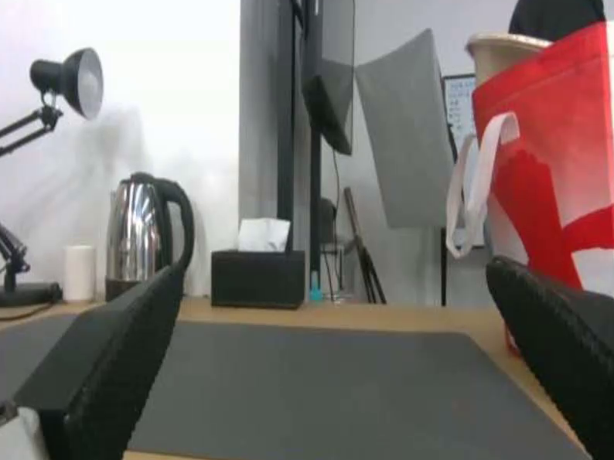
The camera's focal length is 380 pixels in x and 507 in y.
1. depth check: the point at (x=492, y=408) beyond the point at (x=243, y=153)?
No
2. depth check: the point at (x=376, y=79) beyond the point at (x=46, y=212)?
Yes
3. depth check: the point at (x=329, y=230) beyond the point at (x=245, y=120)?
Yes
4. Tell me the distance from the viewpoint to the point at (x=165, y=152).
Somewhere near 39.2 inches.
